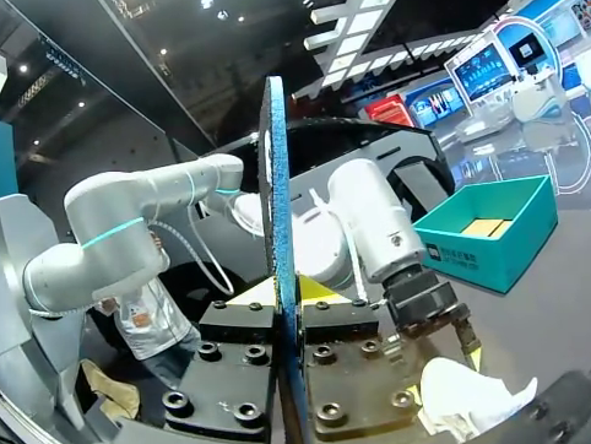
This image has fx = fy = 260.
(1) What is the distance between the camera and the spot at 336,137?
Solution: around 8.8 feet
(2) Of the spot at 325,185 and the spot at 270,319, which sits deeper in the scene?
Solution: the spot at 325,185
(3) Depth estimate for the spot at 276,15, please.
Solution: around 12.0 feet
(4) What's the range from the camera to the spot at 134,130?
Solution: around 14.8 feet
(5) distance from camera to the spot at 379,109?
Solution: around 18.1 feet
